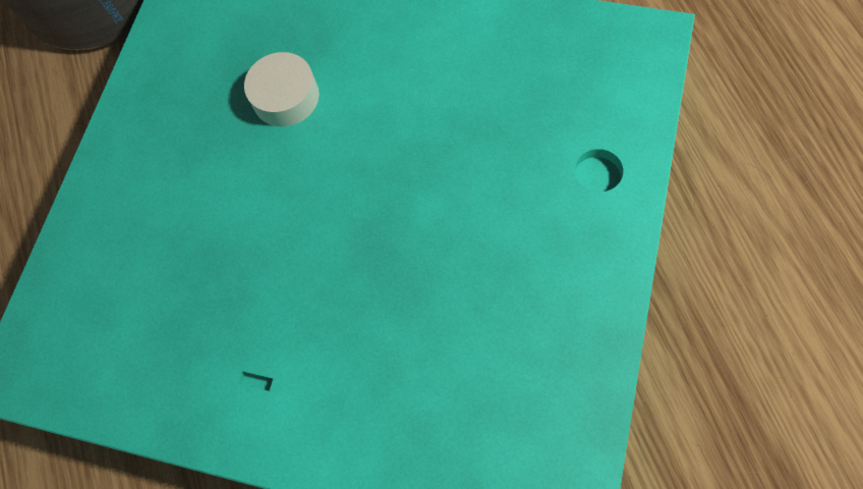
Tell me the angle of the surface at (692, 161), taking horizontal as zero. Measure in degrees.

0

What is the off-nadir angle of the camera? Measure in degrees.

22

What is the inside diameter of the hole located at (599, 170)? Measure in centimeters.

1.7

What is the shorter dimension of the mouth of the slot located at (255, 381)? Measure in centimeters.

0.4

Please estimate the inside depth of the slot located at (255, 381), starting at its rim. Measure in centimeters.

0.4

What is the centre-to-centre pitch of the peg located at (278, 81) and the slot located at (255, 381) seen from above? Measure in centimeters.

10.8

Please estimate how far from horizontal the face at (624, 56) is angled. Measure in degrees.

0

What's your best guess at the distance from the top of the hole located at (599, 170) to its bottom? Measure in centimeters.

0.6

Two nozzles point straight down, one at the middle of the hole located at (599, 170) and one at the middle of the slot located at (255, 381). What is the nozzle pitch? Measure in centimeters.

13.7

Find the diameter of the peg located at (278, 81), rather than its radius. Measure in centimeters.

2.5

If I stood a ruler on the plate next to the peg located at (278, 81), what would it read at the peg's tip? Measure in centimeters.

1.0

